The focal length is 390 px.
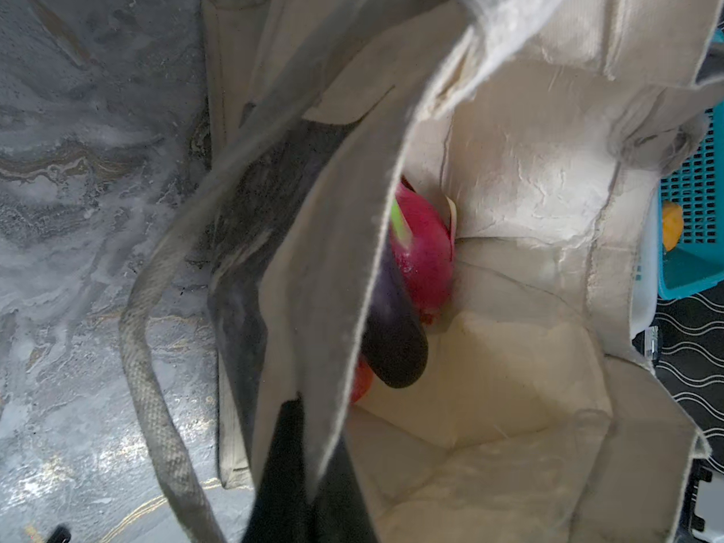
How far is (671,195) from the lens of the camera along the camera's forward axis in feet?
2.296

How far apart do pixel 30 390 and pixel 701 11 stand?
37.3 centimetres

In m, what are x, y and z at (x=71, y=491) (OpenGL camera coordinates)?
(-0.194, -0.137, -0.244)

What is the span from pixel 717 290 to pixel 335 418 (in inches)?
32.77

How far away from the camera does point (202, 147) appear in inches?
11.03

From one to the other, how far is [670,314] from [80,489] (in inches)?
34.18

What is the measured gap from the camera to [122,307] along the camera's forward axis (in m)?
0.254

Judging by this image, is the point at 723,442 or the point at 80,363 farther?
the point at 723,442

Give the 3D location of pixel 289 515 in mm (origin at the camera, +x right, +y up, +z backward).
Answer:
(-12, -36, -62)

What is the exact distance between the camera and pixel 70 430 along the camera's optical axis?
24.1cm

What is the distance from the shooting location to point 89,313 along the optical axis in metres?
0.242

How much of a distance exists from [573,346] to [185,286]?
286mm

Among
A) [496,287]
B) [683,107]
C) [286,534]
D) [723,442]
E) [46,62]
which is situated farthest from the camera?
[723,442]

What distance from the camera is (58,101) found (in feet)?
0.731

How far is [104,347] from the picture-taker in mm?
249

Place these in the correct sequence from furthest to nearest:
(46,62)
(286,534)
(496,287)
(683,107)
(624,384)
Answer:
(496,287)
(624,384)
(46,62)
(683,107)
(286,534)

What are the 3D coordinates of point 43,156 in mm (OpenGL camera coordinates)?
(-204, 69, -220)

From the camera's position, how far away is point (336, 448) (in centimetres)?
8.0

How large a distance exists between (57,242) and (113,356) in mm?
81

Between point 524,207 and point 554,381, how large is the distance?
117mm

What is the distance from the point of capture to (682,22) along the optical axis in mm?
148
